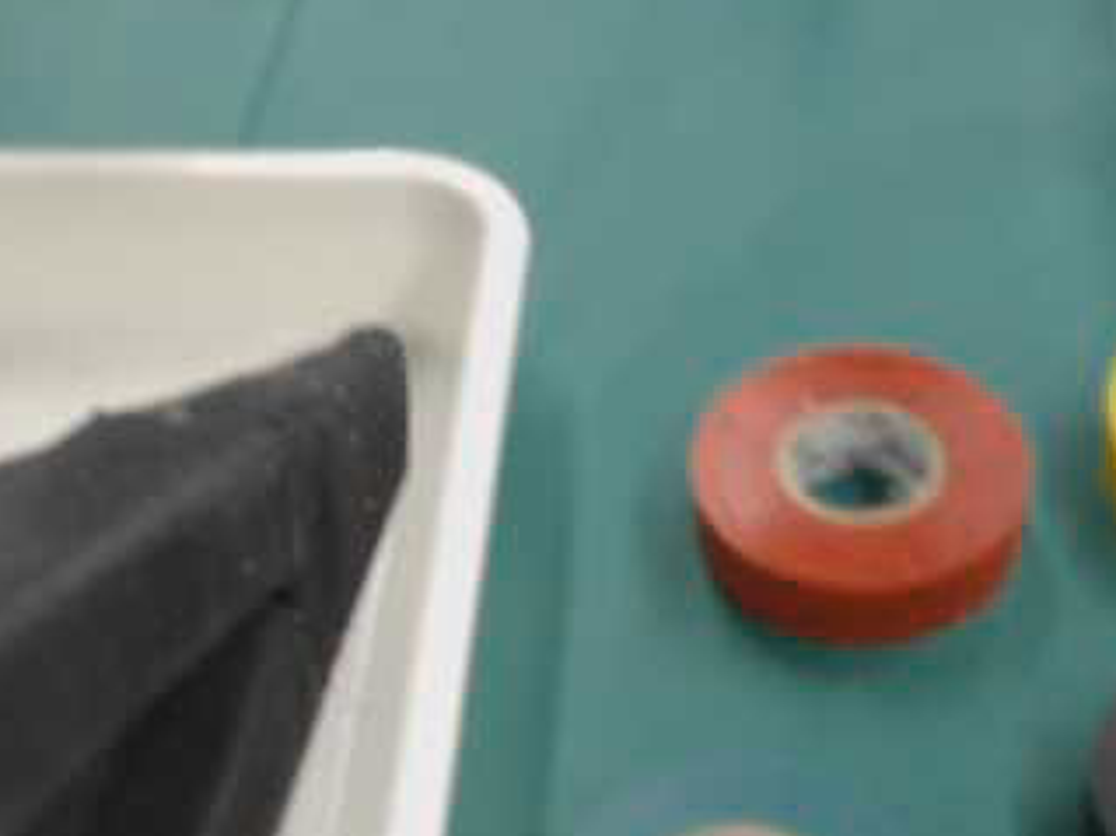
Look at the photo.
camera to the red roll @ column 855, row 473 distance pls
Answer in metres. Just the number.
0.505
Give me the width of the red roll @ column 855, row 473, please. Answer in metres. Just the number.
0.071
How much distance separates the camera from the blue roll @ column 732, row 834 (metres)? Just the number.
0.411
